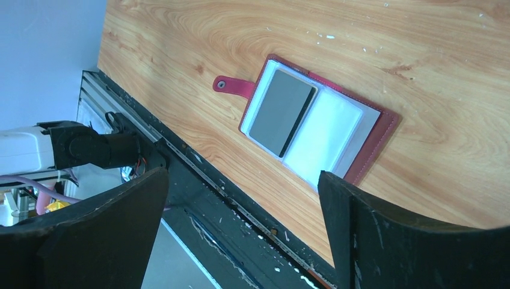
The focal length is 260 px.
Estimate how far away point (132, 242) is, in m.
0.10
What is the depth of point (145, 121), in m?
0.49
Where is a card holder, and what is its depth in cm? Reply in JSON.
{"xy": [370, 121], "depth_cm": 23.3}
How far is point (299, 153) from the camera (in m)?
0.28
